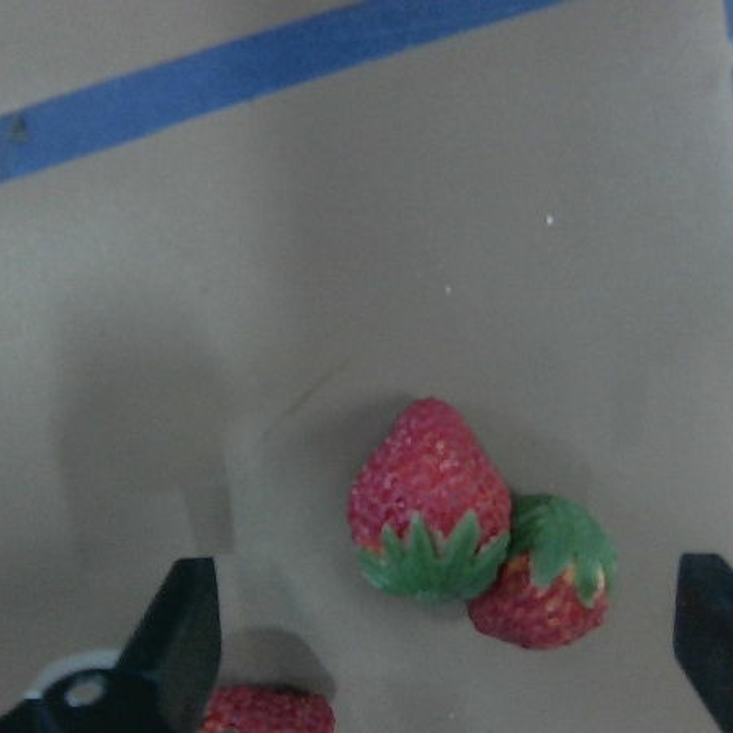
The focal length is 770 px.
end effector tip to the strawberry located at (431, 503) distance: 0.026 metres
